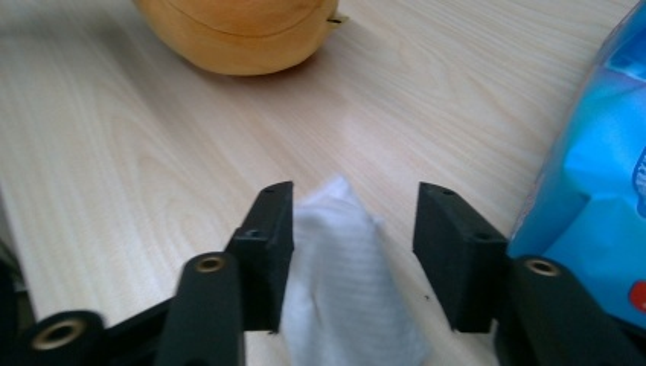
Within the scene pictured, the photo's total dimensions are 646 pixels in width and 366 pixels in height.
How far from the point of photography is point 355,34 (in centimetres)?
23.9

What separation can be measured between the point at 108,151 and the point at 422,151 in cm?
17.7

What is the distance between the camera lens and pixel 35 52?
9.74 inches

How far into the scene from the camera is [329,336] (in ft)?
0.397

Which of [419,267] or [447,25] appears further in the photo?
[447,25]

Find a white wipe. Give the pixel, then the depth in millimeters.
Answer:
(343, 281), 126 millimeters

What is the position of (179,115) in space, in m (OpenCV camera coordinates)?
(-0.088, -0.041, 0.202)

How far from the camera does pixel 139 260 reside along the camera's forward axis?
0.151 meters

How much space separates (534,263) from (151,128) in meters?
0.201

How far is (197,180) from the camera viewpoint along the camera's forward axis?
0.572ft

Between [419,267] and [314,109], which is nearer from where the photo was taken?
[419,267]

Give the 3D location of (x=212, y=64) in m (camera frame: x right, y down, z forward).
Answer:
(-0.064, -0.069, 0.192)

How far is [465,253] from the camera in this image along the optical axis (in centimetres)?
7.0

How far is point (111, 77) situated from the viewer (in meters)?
0.226

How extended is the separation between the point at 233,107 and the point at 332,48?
0.083m

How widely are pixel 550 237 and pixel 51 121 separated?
26.9 cm

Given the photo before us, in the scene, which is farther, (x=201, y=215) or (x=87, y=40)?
(x=87, y=40)

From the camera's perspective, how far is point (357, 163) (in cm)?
17.5
